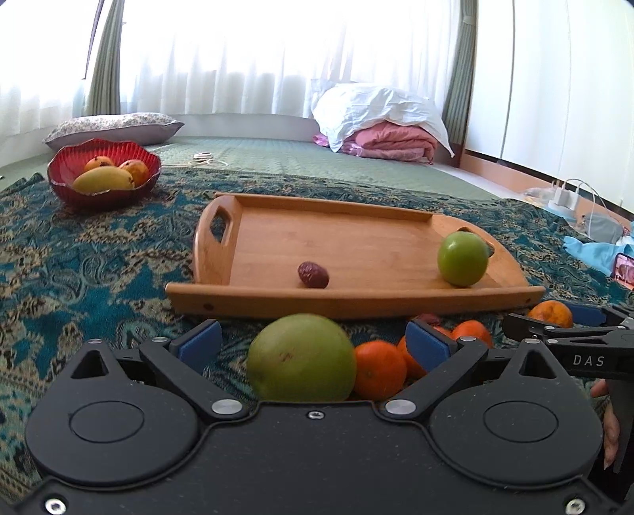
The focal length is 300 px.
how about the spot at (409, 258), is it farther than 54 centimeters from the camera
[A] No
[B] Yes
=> [A] No
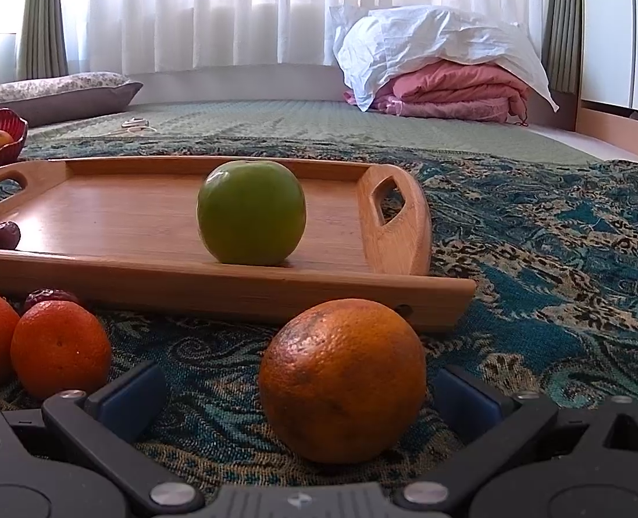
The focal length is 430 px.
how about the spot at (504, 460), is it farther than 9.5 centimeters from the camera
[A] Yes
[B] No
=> [B] No
